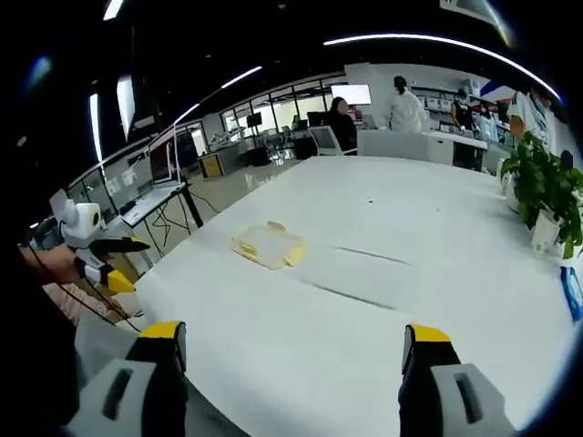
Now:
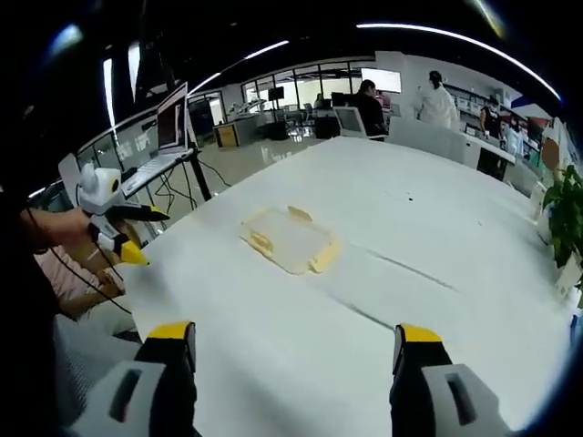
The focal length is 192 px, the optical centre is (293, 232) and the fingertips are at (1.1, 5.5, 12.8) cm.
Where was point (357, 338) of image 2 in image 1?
[326, 307]
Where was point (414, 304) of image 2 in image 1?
[372, 279]
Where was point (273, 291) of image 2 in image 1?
[258, 283]
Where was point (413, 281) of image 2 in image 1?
[370, 263]
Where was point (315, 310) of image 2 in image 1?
[291, 292]
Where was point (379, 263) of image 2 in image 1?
[340, 253]
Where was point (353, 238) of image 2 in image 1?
[320, 239]
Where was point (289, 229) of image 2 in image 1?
[268, 238]
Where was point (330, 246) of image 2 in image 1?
[300, 246]
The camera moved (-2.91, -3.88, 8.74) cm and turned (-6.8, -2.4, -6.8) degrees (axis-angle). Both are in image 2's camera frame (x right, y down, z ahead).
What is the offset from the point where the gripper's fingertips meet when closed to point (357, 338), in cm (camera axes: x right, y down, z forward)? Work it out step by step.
Same point in image 1: (326, 307)
Lens distortion: too large to triangulate
Estimated depth ≈ 19.4 cm
Right of the camera ≈ 7.6 cm
Down from the camera ≈ 12.5 cm
From the fingertips = (right, down, depth) − fingertips = (7.6, 12.5, 19.4) − (1.1, 5.5, 12.8) = (6.5, 7.0, 6.6) cm
Is that point where the fingertips would close? no
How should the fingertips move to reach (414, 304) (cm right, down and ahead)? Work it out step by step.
Same point in image 1: (372, 279)
Lens distortion: too large to triangulate
Estimated depth ≈ 21.0 cm
Right of the camera ≈ 16.5 cm
Down from the camera ≈ 9.7 cm
From the fingertips = (right, down, depth) − fingertips = (16.5, 9.7, 21.0) − (1.1, 5.5, 12.8) = (15.4, 4.2, 8.2) cm
Is that point where the fingertips would close? no
